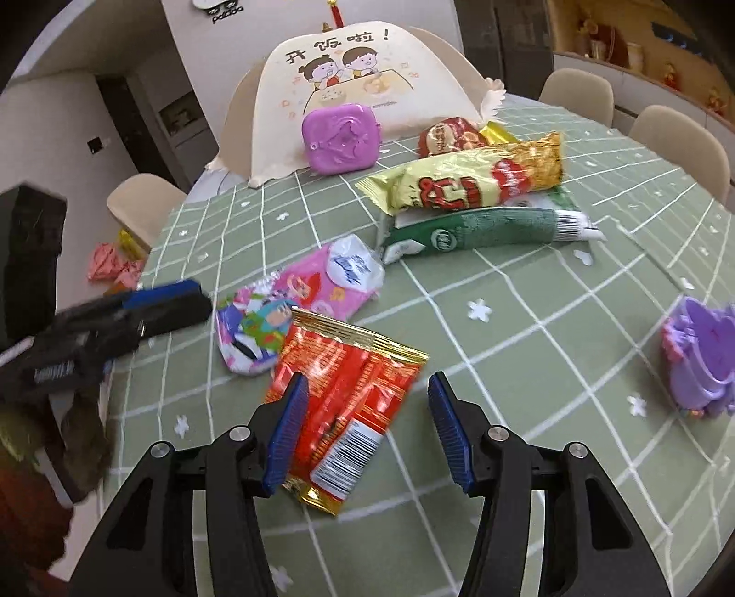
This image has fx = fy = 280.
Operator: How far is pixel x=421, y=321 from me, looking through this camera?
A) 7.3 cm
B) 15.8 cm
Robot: B) 15.8 cm
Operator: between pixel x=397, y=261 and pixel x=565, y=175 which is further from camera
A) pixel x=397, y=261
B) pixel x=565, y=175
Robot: B) pixel x=565, y=175
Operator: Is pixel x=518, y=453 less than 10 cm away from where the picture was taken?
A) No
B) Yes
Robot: B) Yes
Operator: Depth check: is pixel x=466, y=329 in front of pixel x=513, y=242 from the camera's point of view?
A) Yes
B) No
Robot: A) Yes
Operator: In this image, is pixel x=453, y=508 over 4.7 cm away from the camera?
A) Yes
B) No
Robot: A) Yes
